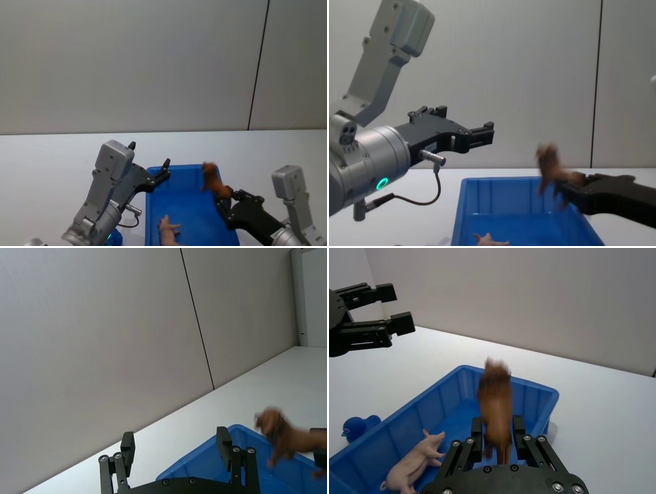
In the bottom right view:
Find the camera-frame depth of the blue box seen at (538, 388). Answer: Around 29.2 cm.
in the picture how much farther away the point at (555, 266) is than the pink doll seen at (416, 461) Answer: 20.2 cm farther.
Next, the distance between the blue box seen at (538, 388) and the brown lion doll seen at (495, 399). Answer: 14.6 cm or so.
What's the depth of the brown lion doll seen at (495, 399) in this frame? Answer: Approximately 16.1 cm.
